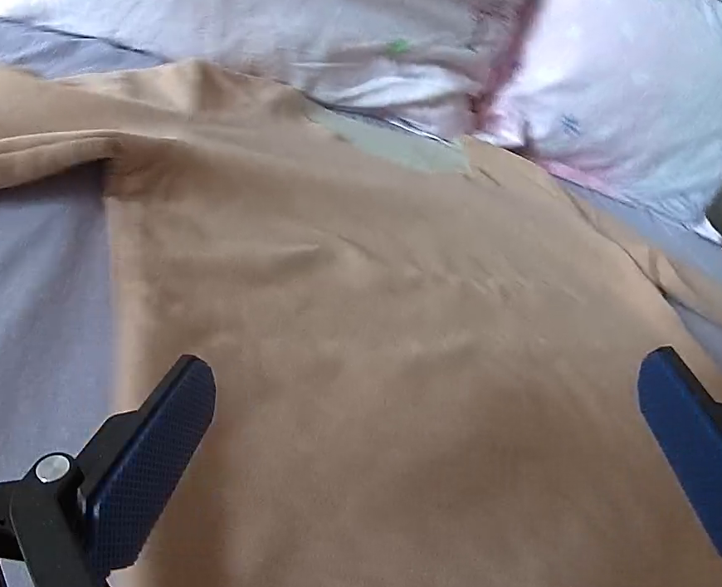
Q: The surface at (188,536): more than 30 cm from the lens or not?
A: No.
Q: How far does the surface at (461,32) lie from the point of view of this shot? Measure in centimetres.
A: 45.8 cm.
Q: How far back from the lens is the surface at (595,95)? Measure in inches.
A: 20.5 in.
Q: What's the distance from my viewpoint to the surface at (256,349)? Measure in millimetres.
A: 208 mm.
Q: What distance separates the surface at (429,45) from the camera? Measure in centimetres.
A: 44.5 cm.
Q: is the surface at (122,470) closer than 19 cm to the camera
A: Yes.
